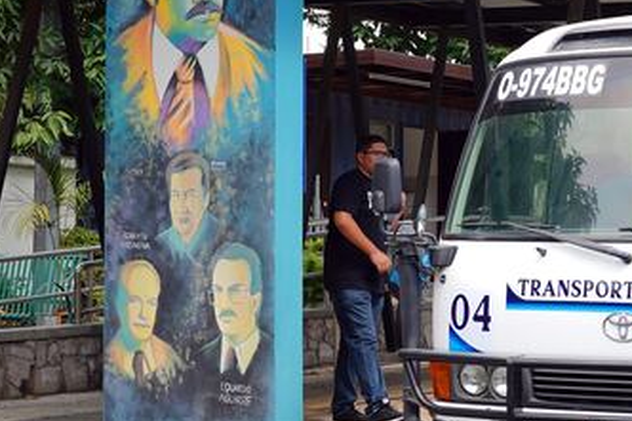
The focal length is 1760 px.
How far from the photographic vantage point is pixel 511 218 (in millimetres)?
8545

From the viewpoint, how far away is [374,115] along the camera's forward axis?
25711mm

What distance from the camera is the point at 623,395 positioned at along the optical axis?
311 inches

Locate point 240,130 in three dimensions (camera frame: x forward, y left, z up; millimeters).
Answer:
(10380, 438, 468)

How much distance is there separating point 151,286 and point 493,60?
58.4 feet

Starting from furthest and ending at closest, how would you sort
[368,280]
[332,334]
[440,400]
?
[332,334] → [368,280] → [440,400]

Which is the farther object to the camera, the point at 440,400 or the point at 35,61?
the point at 35,61

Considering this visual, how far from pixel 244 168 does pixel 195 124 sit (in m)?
0.47

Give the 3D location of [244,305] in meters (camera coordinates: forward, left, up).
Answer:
(10.34, 0.41, -0.55)

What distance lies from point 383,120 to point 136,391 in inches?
618

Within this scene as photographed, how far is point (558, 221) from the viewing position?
842 centimetres

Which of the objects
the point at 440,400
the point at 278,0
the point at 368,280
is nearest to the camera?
the point at 440,400

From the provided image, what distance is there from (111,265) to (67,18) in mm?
3736

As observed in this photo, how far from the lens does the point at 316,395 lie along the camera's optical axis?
14.6m

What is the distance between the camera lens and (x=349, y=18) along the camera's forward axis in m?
18.0

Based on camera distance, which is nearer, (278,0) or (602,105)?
(602,105)

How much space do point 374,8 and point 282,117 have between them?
27.6 feet

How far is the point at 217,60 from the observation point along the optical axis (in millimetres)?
10503

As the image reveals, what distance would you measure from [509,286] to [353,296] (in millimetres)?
3968

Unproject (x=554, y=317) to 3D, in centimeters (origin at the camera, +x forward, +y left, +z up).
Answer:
(808, -110, -49)

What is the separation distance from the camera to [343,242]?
1221 cm

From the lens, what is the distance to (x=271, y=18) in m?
10.2

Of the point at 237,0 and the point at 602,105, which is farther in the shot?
the point at 237,0
